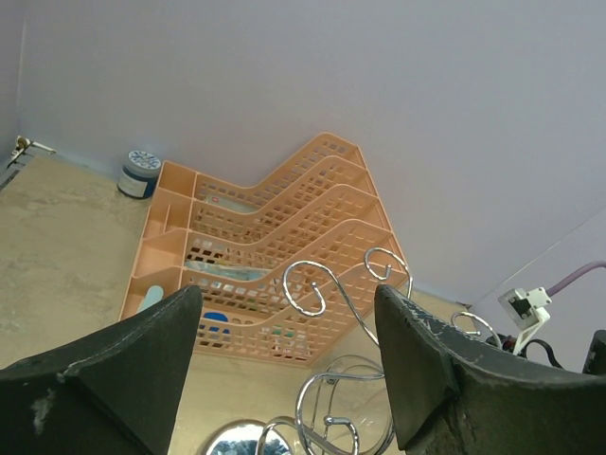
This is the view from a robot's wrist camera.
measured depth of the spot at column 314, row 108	66.8 centimetres
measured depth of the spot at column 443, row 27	59.3 centimetres
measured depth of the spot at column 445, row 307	102.0 centimetres
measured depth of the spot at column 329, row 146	69.9 centimetres
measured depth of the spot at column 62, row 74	59.9 centimetres
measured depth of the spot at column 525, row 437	5.4 centimetres
